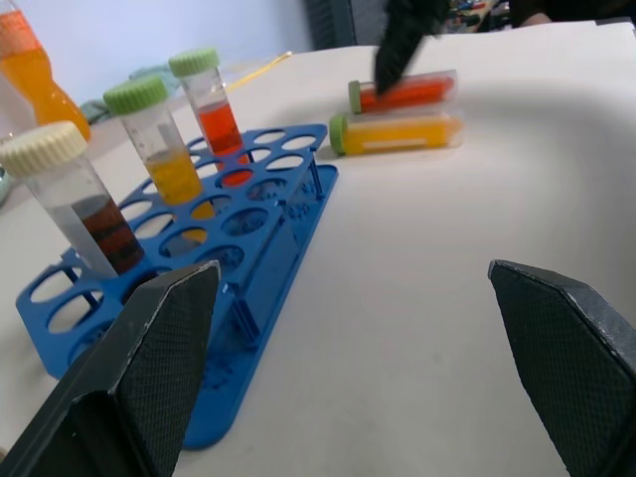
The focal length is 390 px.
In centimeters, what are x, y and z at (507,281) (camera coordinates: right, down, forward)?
(4.4, 1.0, 9.2)

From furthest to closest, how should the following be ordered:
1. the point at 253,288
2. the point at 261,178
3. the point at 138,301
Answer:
the point at 261,178, the point at 253,288, the point at 138,301

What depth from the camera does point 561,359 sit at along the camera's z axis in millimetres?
72

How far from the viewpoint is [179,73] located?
0.272 m

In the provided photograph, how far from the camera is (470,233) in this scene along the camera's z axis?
23.9 centimetres

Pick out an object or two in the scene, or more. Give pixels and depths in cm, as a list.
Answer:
- rack (249, 258): 19.2 cm

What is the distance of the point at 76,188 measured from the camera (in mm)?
179

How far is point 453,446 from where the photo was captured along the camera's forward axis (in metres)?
0.143

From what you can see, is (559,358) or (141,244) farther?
(141,244)

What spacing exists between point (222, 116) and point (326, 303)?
0.555ft

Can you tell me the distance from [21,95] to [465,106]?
2.092 ft

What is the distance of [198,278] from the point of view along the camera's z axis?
0.086 m

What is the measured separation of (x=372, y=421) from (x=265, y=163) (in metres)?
0.186

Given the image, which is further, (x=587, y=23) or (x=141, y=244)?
(x=587, y=23)

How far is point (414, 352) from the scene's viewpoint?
0.181 meters

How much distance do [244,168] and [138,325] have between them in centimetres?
22.7

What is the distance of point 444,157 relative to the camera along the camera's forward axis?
12.71 inches

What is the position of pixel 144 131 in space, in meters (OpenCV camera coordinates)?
(-0.101, -0.063, 0.228)
